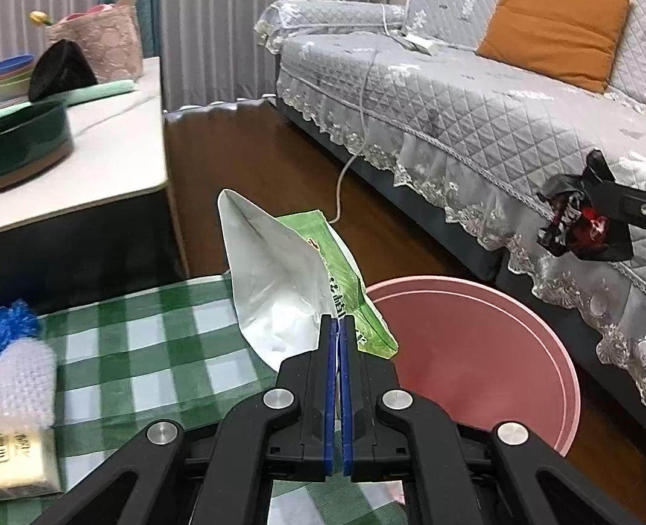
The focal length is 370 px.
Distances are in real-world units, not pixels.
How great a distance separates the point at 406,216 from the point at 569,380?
0.76 m

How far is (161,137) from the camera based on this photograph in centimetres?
35.7

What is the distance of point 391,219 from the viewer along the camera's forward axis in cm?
98.3

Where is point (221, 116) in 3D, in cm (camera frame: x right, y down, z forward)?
(-53.5, -74.4, 176.7)

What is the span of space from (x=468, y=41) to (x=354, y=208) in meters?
0.91

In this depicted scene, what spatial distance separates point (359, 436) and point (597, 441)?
639 mm

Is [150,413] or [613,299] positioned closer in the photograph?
[150,413]

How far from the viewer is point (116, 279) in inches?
11.57

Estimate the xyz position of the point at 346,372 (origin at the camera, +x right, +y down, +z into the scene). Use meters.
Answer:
(0.006, 0.029, 0.095)

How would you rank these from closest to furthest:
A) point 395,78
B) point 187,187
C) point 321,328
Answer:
point 321,328
point 395,78
point 187,187

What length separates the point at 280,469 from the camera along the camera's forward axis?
0.07 m

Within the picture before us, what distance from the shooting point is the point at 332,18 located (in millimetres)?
1405

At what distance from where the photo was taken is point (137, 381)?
9.41 inches

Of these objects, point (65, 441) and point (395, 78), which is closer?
point (65, 441)

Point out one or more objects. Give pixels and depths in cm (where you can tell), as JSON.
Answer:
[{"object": "small yellow packet", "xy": [13, 461]}, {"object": "pink bin", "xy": [520, 353], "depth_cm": 34.8}, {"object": "grey sofa", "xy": [520, 111], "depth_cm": 50.6}, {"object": "green checked tablecloth", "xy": [128, 383], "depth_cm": 23.6}, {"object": "white side table", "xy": [110, 142], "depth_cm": 35.4}, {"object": "blue scrunchy ball", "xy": [4, 329]}]

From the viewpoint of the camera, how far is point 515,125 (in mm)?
514

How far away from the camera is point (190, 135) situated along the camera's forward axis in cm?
155.9

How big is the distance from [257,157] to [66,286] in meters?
1.13
